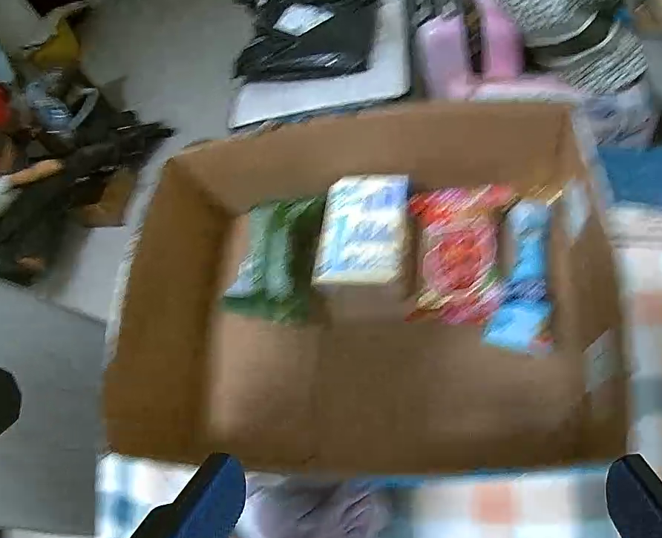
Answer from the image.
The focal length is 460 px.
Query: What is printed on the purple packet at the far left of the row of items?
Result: The packet at the far left of the row is green, not purple, and any printing on it is too blurry to read.
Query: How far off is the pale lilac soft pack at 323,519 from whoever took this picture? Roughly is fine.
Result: 0.27 metres
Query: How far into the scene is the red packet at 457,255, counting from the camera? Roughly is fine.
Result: 0.33 metres
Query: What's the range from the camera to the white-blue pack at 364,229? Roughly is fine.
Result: 0.34 metres
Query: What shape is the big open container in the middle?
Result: Rectangular
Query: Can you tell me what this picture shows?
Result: A blurry view from above of an open cardboard box holding a row of four packaged items, set on a checked cloth with clutter around it and dark gripper tips at the bottom edge.
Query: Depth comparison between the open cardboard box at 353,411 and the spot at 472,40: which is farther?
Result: The spot at 472,40
